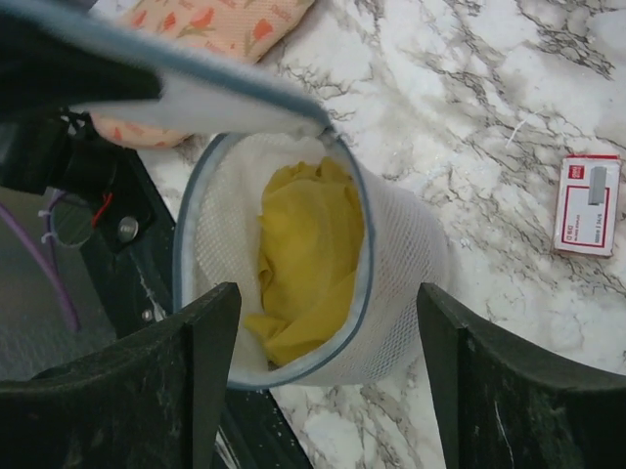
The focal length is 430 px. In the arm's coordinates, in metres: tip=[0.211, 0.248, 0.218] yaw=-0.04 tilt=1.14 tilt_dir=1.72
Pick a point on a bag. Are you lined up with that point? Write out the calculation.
Bag: at (397, 265)
Going straight down, the gripper lands at: (380, 301)
Offset right in the picture ≈ 0.003 m
Offset up in the picture ≈ 0.021 m
Picture right, in the arm's axes = (cos(yaw), sin(yaw)) = (cos(-0.04), sin(-0.04)) = (0.999, -0.040)
Picture up, in the arm's axes = (-sin(yaw), cos(yaw)) = (0.040, 0.999)
Move = offset right × picture right + offset up × picture up = 0.003 × (0.999, -0.040) + 0.021 × (0.040, 0.999) = (0.004, 0.021) m
Goal = tip + move = (0.211, 0.248) + (0.004, 0.021) = (0.215, 0.269) m
Length of the move = √(0.004² + 0.021²) = 0.021 m
Lined up (within 0.02 m)? 0.021 ≥ 0.02, so no
